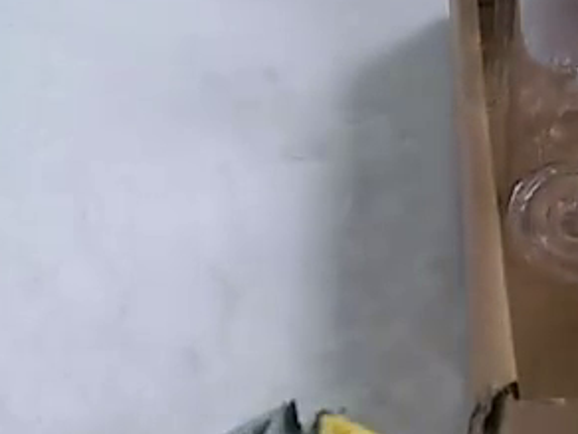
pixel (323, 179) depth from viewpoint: 26 centimetres.
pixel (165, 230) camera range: 26 centimetres.
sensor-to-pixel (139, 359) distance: 24 centimetres.
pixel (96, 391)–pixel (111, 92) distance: 10 centimetres.
